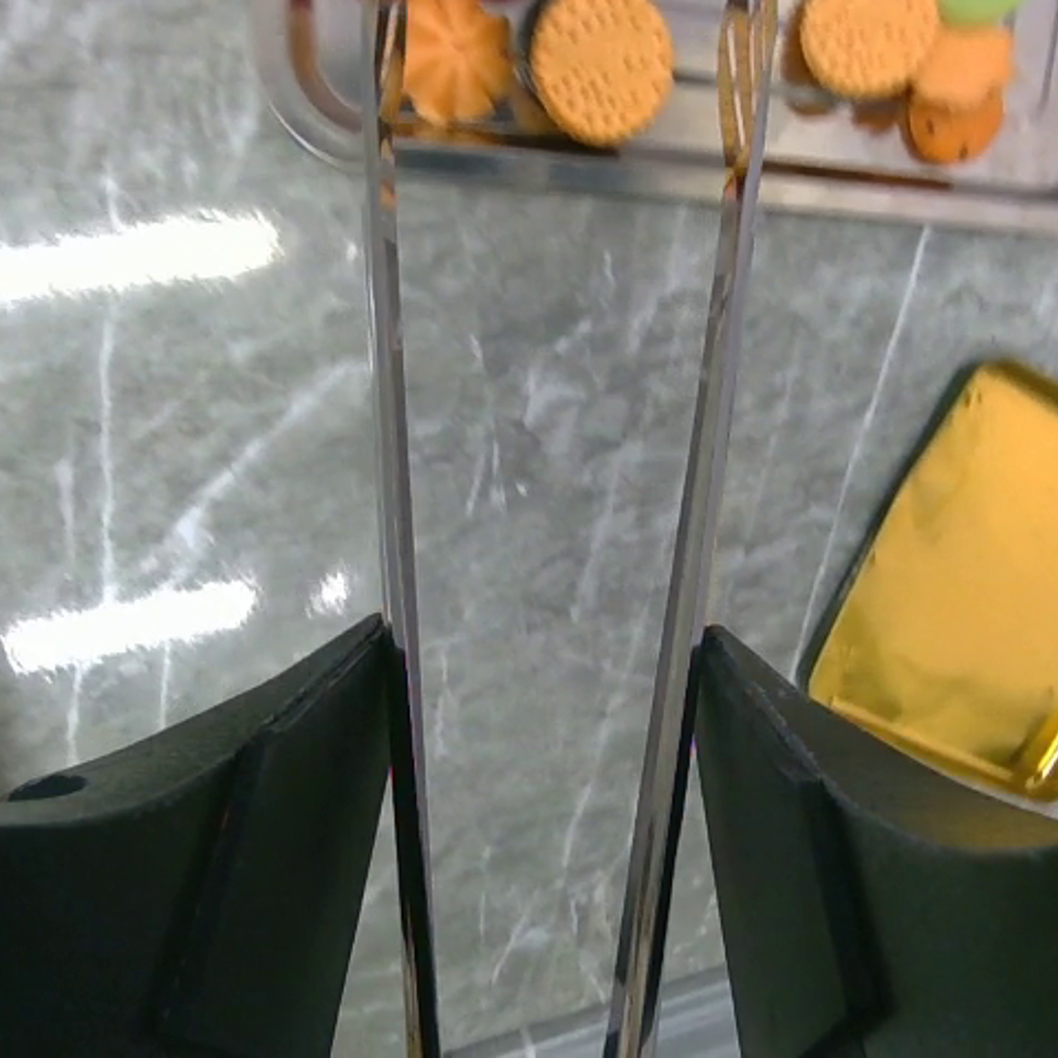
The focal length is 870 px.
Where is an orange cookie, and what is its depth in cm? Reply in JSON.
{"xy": [600, 62], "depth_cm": 27.9}
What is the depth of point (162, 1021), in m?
0.071
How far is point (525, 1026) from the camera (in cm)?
40.1
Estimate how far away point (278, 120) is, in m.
0.282
